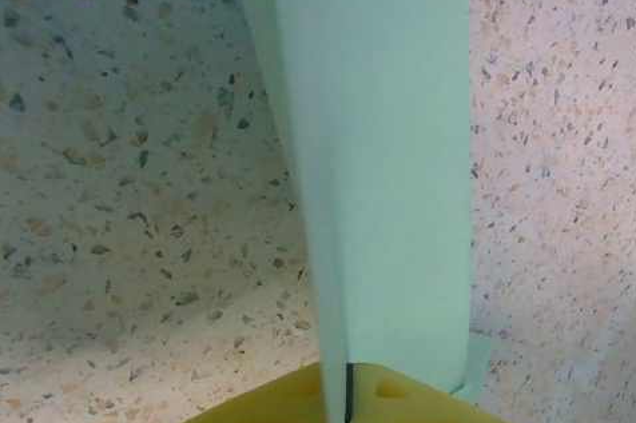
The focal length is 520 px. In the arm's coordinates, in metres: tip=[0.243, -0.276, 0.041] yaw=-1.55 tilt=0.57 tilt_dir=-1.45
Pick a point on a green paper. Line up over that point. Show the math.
Green paper: pixel (357, 16)
Where the gripper would land: (272, 302)
Gap right in the image: about 0.022 m
Gap up in the image: about 0.061 m
Image right, in the arm's axes = (cos(yaw), sin(yaw)) = (cos(-1.55), sin(-1.55)) = (0.021, -1.000)
Image up, in the arm's axes = (-sin(yaw), cos(yaw)) = (1.000, 0.021)
Move = gap right * image right + gap up * image up = 0.022 * (0.021, -1.000) + 0.061 * (1.000, 0.021) = (0.061, -0.021) m
Target = tip + move = (0.243, -0.276) + (0.061, -0.021) = (0.304, -0.297) m
Distance to move = sqrt(0.061^2 + (-0.021)^2) = 0.065 m
Already lined up (within 0.02 m)? 0.065 >= 0.02, so no
